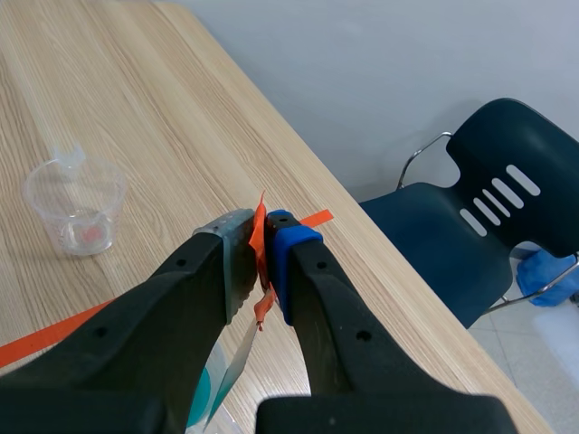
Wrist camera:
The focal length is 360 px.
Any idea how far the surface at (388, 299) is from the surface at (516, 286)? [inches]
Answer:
61.1 in
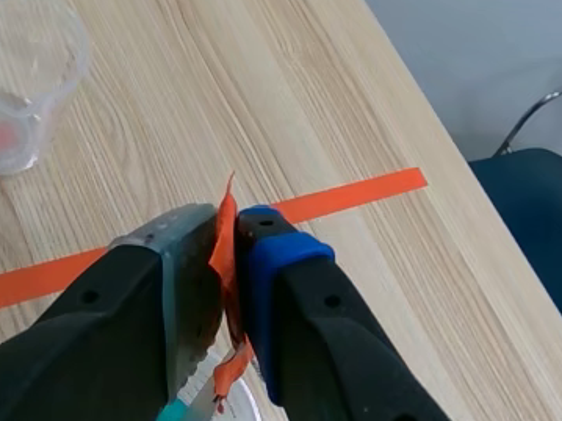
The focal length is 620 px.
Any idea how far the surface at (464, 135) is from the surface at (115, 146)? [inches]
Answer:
39.0 in
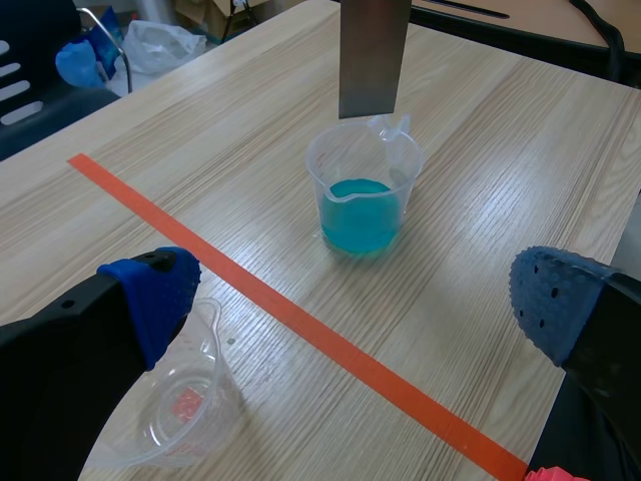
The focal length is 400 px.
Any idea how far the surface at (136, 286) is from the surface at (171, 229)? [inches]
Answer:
12.6 in
